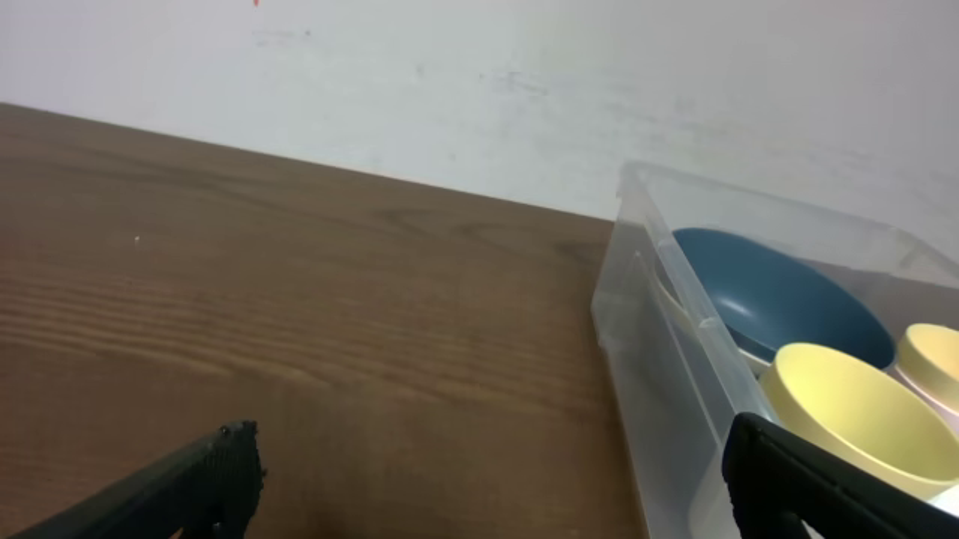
the yellow bowl at (926, 352) lateral side: right
gripper advance to level with the yellow bowl at (926, 352): 0.18 meters
fingertips to the container at (684, 382) along approach axis: 0.12 meters
the container at (684, 382) lateral side: right
